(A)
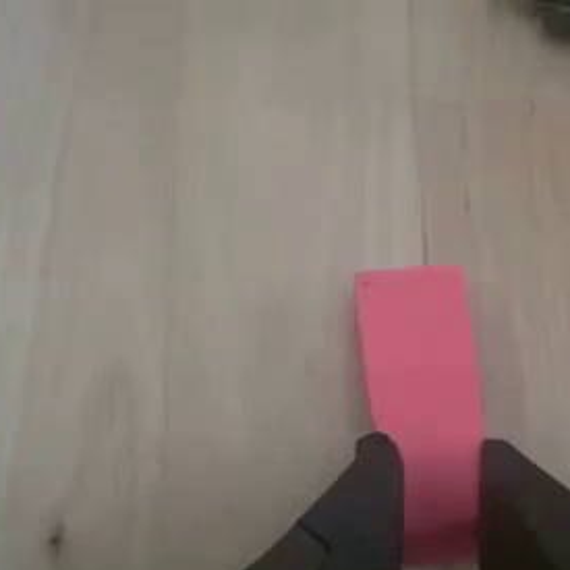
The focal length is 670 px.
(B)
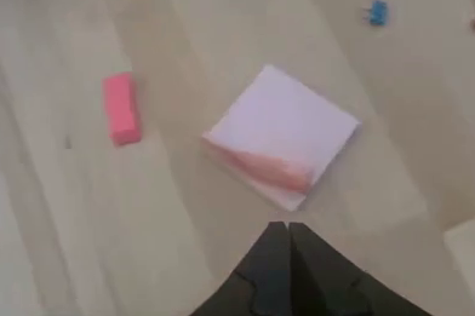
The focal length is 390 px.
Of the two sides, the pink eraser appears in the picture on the left.
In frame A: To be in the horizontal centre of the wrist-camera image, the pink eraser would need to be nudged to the left.
